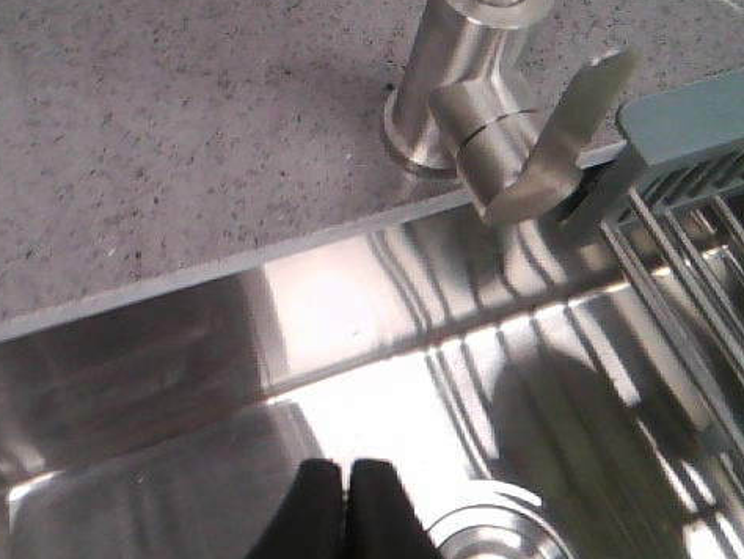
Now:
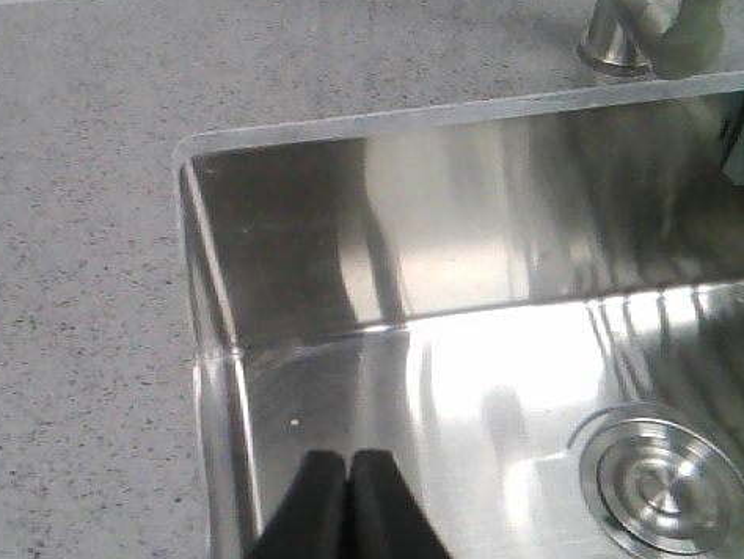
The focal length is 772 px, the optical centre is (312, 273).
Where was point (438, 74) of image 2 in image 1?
[187, 199]
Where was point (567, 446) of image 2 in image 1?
hidden
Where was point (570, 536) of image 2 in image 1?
out of view
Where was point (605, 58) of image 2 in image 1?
[415, 156]
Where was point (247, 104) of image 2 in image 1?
out of view
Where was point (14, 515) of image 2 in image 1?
out of view
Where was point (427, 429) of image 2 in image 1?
out of view
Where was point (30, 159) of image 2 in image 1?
out of view
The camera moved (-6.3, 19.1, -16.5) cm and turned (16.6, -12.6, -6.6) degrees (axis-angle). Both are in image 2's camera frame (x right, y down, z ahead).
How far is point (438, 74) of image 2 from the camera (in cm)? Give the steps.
Same point in image 1: (187, 199)
Lens distortion: small
Without the rotation = (187, 199) rotated by (-16.6, 12.6, 6.6) degrees = (354, 421)
Shift in y = 421 - 74 = 347 px
Pixels from centre = 421 - 273 = 148 px
Depth = (focal length · move down - pixels from centre · move ahead) / shift = (772 · 19.1 - 148 · (-16.5)) / 347 = (14745.2 - (-2442)) / 347 = 17187.2 / 347 = 49.5 cm
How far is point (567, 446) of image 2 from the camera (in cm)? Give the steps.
Same point in image 1: hidden, so can't triangulate
Depth by eye ≈ 53.3 cm
